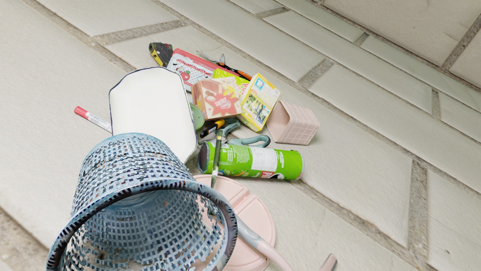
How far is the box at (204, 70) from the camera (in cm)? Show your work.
Edges: (174, 49), (236, 75)
Physical size parallel to the image plane ≈ 19.0 cm
Apparent size = √((236 − 174)² + (75 − 49)²) = 67 px
Focal length ≈ 340 px
Depth = focal length × physical size / apparent size = 340 × 19.0 / 67 = 96.4 cm
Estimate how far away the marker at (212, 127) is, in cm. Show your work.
Edges: (200, 137), (224, 120)
Physical size parallel to the image plane ≈ 6.9 cm
Apparent size = √((224 − 200)² + (137 − 120)²) = 29 px
Depth = focal length × physical size / apparent size = 340 × 6.9 / 29 = 80.9 cm
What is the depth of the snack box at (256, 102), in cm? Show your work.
Edges: (268, 80), (244, 124)
Physical size parallel to the image plane ≈ 13.4 cm
Apparent size = √((268 − 244)² + (124 − 80)²) = 50 px
Depth = focal length × physical size / apparent size = 340 × 13.4 / 50 = 91.1 cm
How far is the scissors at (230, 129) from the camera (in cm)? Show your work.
Edges: (200, 136), (270, 140)
Physical size parallel to the image plane ≈ 16.9 cm
Apparent size = √((270 − 200)² + (140 − 136)²) = 70 px
Depth = focal length × physical size / apparent size = 340 × 16.9 / 70 = 82.1 cm
